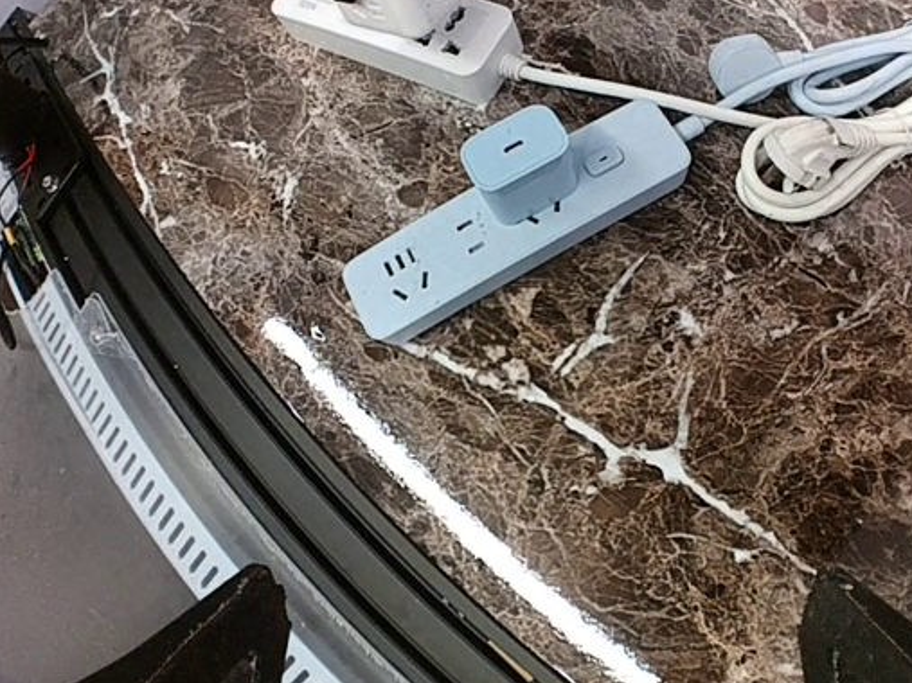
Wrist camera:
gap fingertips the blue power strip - 205 mm.
